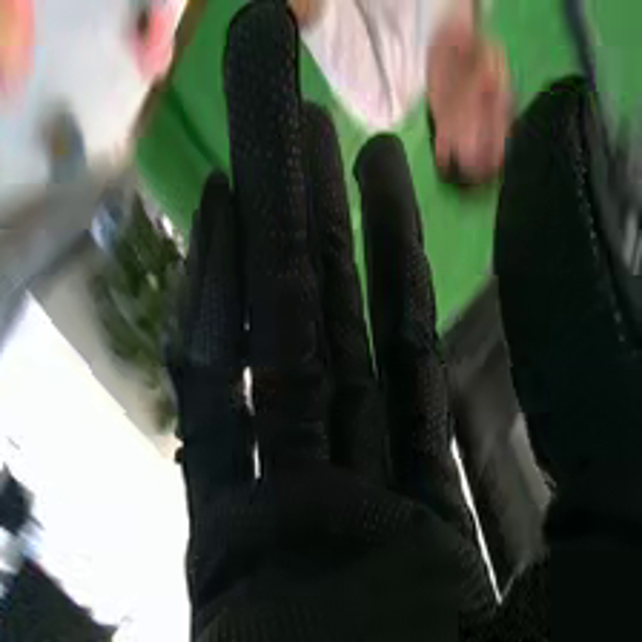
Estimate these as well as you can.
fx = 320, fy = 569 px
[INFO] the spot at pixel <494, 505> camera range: 1807 mm
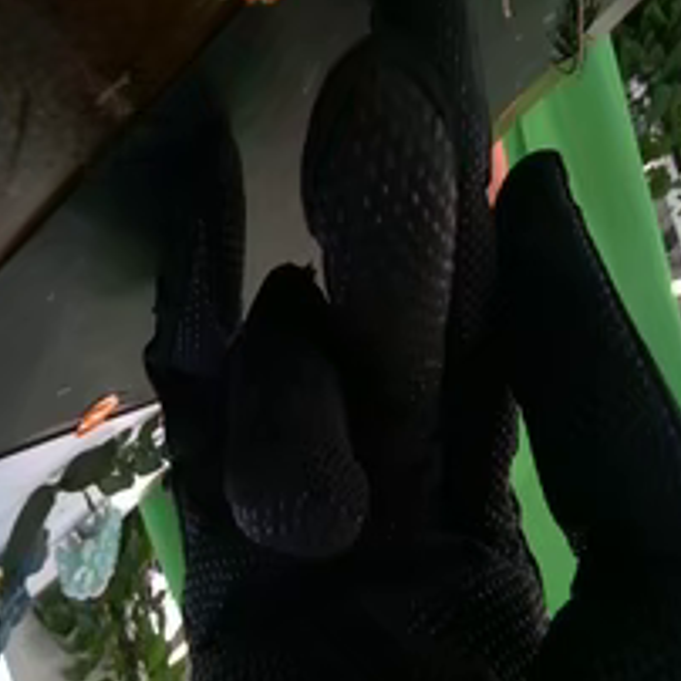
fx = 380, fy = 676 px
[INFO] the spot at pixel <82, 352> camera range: 114 mm
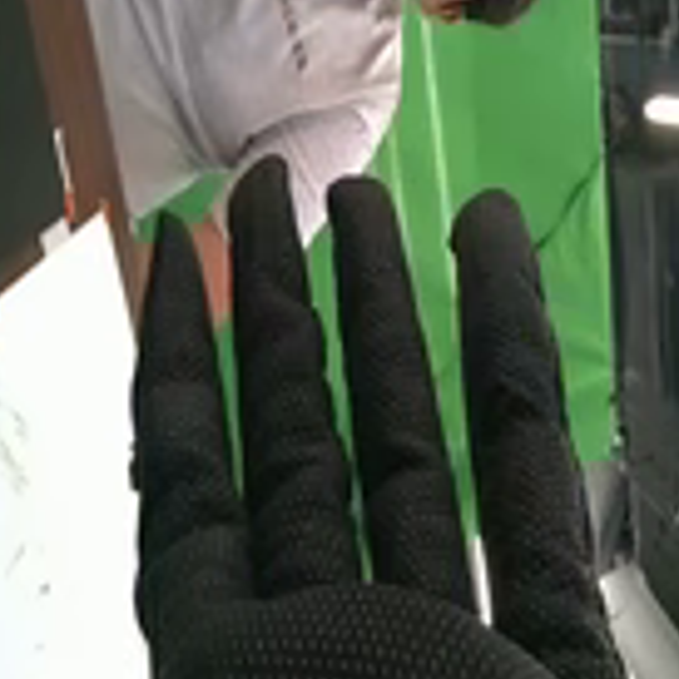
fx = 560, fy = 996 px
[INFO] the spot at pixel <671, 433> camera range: 2170 mm
